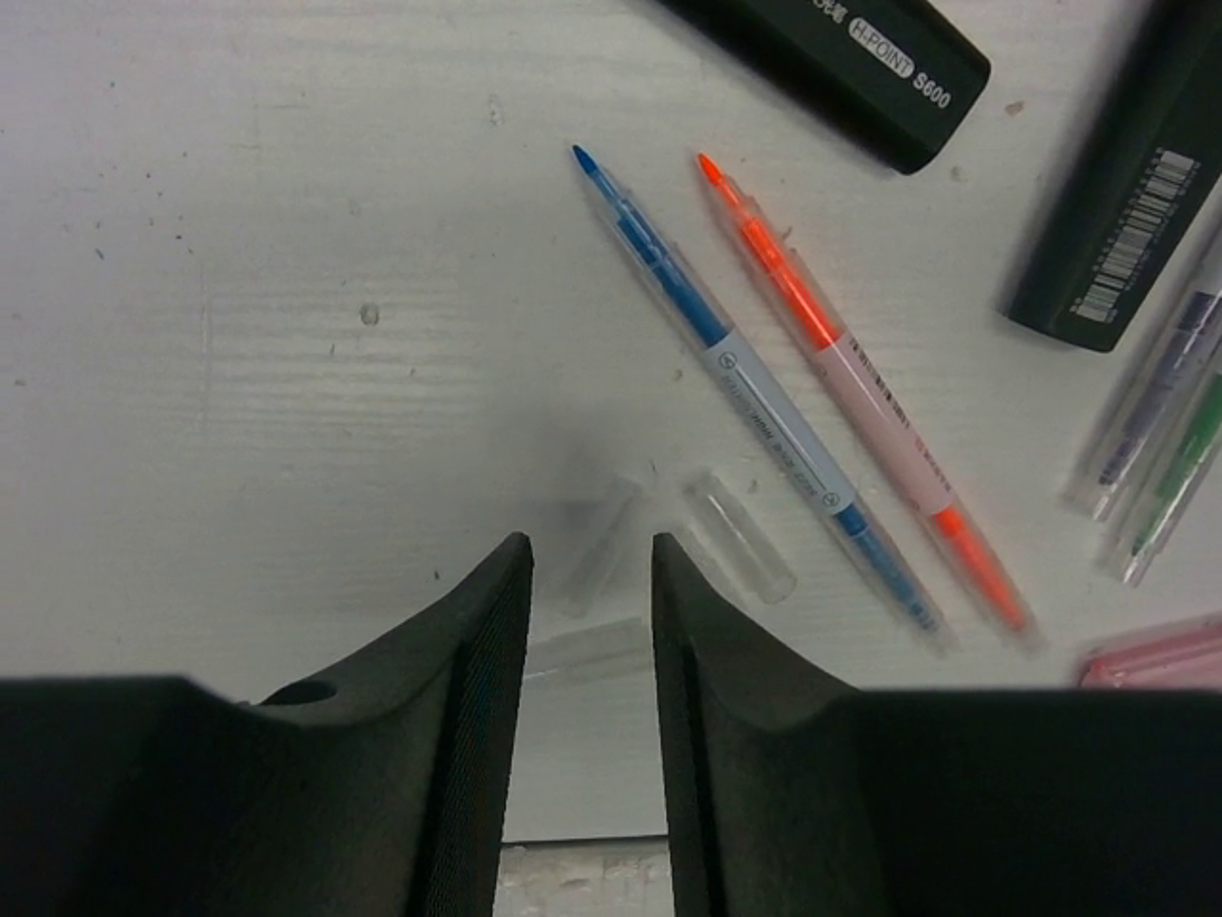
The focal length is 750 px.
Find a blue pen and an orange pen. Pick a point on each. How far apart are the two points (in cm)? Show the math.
Blue pen: pixel (757, 396), depth: about 15.7 cm
Orange pen: pixel (833, 352), depth: about 15.4 cm
Gap across the image: about 1.8 cm
Depth gap = 15.7 - 15.4 = 0.3 cm
Straight-line distance = sqrt(gap across the image^2 + depth gap^2) = sqrt(1.8^2 + 0.3^2) = 1.8 cm
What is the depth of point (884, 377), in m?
0.163
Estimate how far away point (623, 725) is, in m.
0.192
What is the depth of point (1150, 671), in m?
0.194
